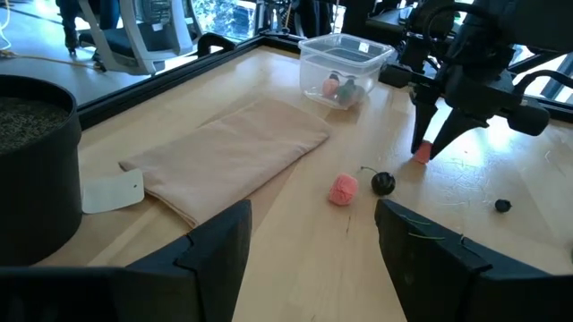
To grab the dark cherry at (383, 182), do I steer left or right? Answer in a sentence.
With the gripper as reference, the dark cherry at (383, 182) sits to the right.

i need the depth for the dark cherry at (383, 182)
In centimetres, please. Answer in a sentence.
Looking through the camera, the dark cherry at (383, 182) is about 30.8 cm away.

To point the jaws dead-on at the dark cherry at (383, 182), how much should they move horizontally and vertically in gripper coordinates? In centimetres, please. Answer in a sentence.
The alignment correction needed for the dark cherry at (383, 182) in the end effector's frame is 8.9 cm right and 6.9 cm down.

